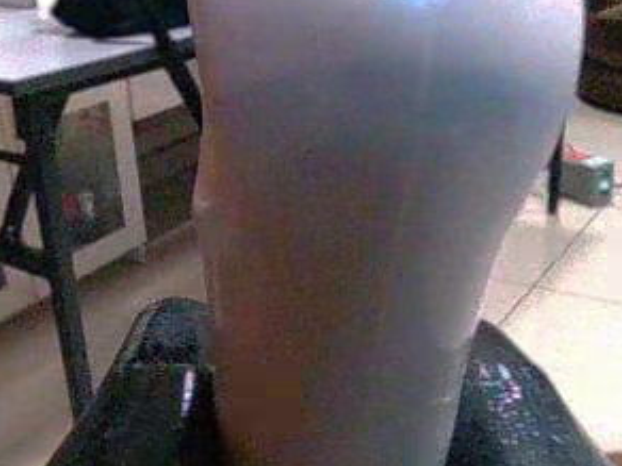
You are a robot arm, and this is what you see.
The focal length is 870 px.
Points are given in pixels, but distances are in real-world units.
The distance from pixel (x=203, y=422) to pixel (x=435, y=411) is 1.7 cm.
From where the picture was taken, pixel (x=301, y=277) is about 5.6 cm away.
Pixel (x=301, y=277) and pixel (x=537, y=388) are 2.5 cm apart.
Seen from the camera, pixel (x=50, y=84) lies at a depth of 78.5 cm.
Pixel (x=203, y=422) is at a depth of 6.5 cm.
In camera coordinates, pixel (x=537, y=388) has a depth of 7.0 cm.
